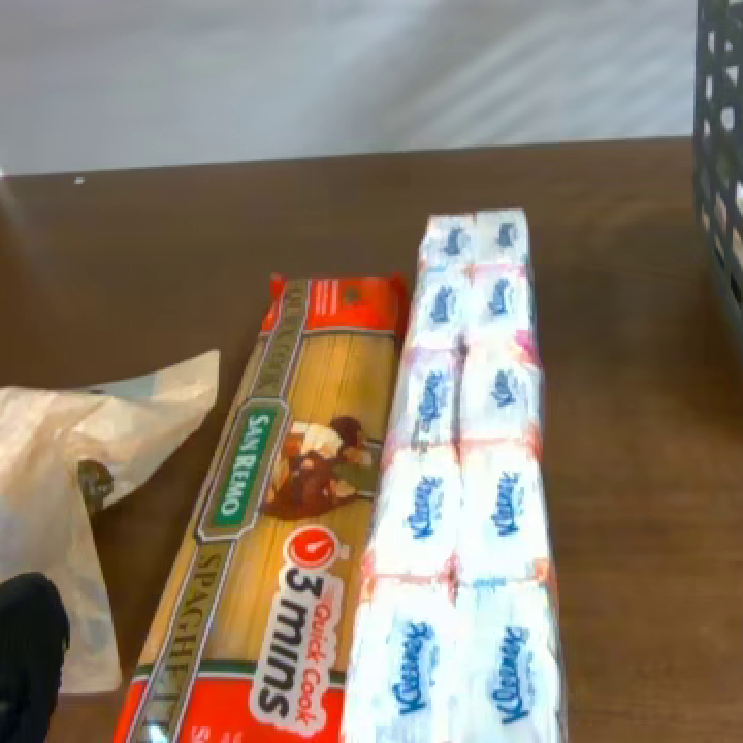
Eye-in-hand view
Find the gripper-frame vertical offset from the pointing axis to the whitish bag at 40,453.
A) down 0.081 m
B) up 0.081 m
A)
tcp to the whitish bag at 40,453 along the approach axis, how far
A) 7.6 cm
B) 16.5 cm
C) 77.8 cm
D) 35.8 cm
B)
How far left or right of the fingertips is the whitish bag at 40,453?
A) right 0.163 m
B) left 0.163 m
B)
